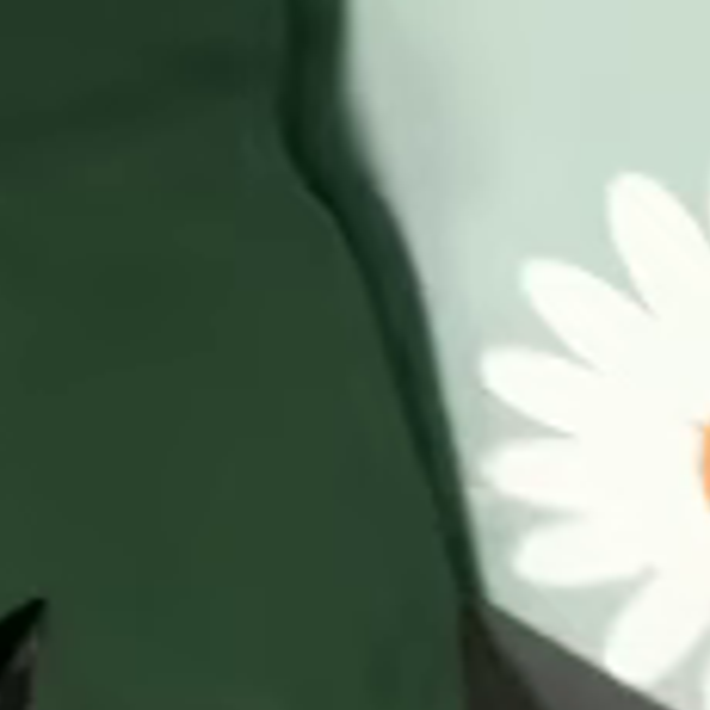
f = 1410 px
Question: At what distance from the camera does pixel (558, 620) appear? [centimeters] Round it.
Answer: Its depth is about 28 cm.

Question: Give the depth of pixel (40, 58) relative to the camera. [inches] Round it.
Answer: Roughly 11 in.

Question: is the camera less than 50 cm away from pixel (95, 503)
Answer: yes

